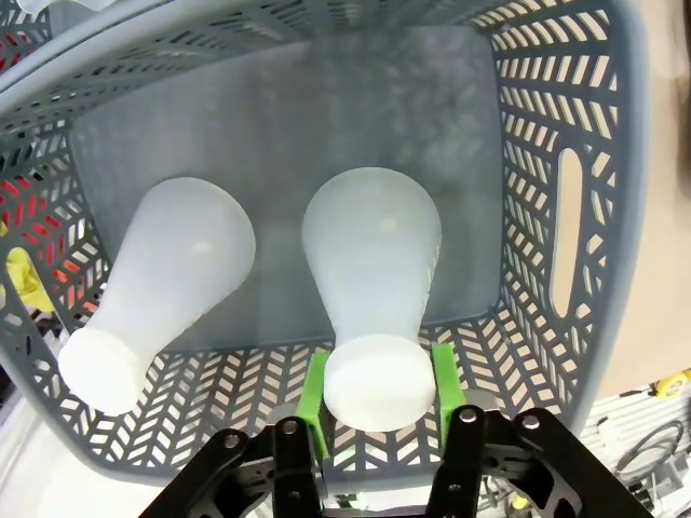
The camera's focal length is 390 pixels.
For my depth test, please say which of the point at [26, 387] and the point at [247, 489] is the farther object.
the point at [26, 387]

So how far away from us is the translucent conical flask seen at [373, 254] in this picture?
168 mm

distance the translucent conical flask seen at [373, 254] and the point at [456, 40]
133 mm

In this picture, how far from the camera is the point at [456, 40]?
189 mm

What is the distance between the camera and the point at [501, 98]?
201 mm

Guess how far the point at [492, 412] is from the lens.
111 mm

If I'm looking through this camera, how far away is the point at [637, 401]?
546 mm

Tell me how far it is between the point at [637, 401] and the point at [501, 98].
655 mm

